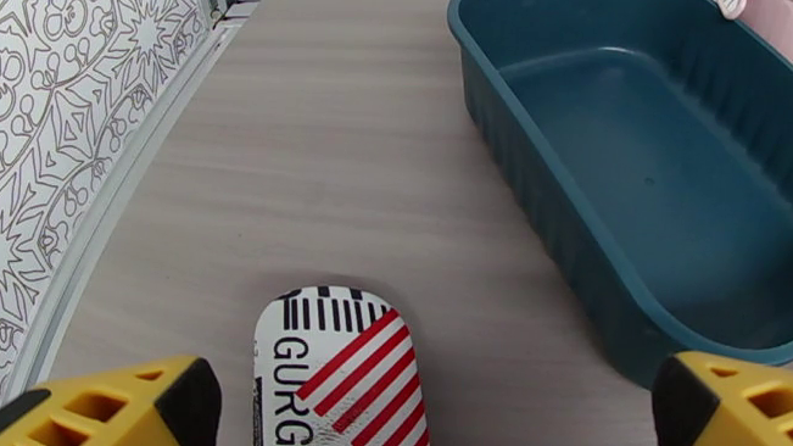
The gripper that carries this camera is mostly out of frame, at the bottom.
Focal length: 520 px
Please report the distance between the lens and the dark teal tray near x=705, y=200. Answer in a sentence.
It's roughly 23.7 centimetres from the lens.
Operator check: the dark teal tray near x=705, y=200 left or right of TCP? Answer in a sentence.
For the dark teal tray near x=705, y=200, it's right.
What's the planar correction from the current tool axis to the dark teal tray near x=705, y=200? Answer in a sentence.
Move 14.8 centimetres right and 4.8 centimetres down.
